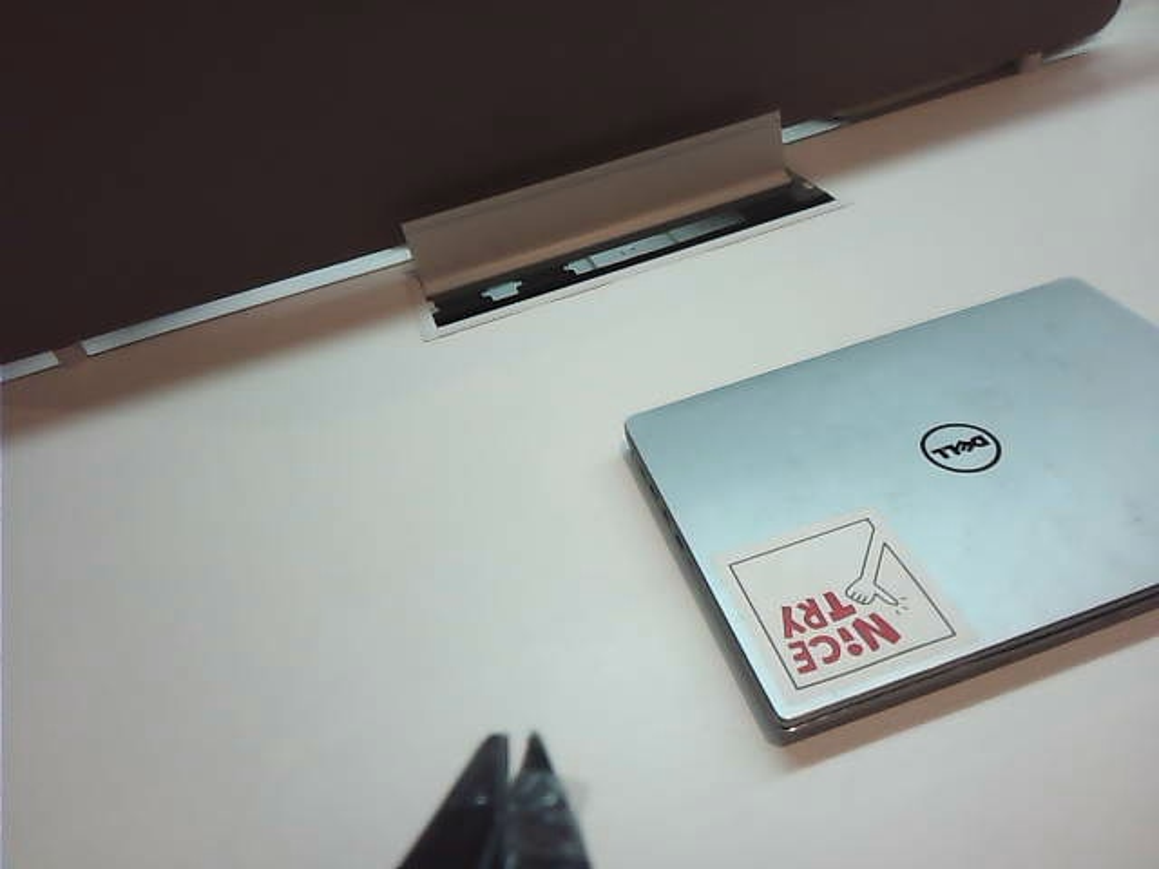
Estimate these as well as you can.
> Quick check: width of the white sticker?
about 8.1 centimeters
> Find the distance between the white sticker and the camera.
about 38.8 centimeters
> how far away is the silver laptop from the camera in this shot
about 42.6 centimeters
